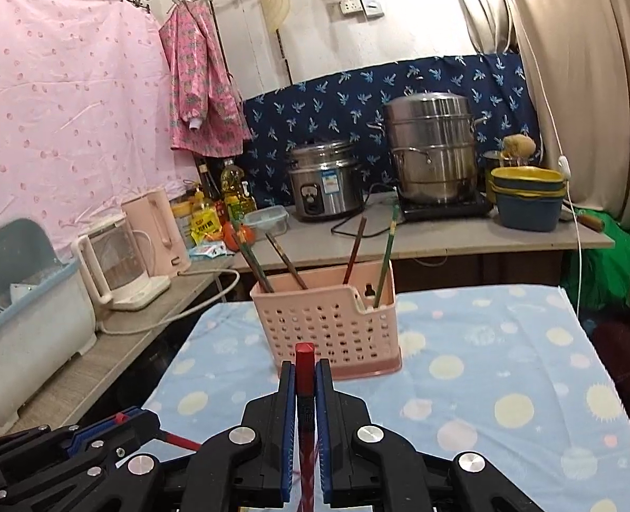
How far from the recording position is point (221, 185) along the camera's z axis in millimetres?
1180

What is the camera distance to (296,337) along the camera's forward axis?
43.2cm

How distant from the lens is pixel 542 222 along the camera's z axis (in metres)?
0.70

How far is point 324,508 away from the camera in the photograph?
0.26m

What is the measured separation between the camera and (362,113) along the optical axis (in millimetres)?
1190

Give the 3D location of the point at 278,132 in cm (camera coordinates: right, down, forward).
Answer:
(-14.9, -52.4, 130.9)

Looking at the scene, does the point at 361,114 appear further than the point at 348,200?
Yes

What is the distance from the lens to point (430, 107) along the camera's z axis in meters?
0.79

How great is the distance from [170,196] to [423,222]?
0.97 m

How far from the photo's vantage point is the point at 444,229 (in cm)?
85.0

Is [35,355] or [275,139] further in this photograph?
[275,139]

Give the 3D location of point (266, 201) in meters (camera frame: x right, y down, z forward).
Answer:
(-0.224, -0.255, 1.501)

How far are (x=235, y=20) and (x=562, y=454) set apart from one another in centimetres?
177.3

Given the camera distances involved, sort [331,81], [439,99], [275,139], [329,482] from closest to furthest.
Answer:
[329,482] → [439,99] → [331,81] → [275,139]

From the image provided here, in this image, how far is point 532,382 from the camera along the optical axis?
0.34m

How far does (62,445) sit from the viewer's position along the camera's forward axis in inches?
4.45

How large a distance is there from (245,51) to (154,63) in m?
0.42

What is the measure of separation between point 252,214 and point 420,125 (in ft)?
2.13

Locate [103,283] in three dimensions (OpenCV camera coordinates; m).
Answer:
(-0.507, 0.053, 0.663)

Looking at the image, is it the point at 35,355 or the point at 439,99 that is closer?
the point at 35,355

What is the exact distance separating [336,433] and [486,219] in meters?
0.95

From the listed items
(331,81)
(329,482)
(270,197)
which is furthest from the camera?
(270,197)

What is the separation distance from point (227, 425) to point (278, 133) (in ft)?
3.89
